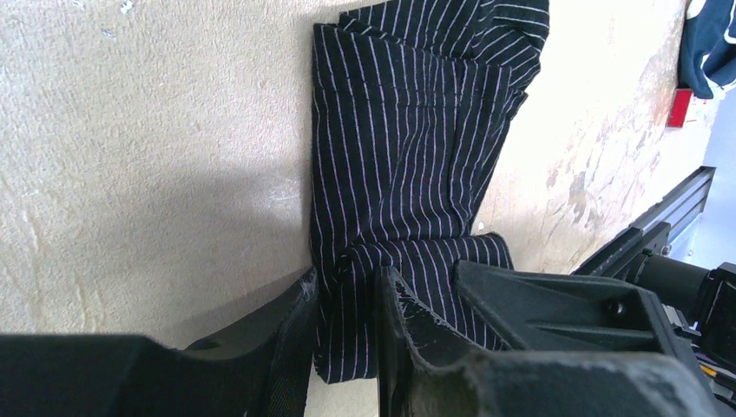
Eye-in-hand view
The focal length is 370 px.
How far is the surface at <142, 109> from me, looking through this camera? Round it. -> 0.10 meters
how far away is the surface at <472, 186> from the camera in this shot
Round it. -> 0.18 meters
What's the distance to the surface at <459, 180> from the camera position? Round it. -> 0.18 meters
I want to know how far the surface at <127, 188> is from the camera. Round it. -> 0.10 meters
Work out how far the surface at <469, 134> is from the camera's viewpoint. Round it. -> 0.17 meters
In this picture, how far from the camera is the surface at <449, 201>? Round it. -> 0.17 meters
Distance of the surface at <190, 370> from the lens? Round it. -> 0.04 meters
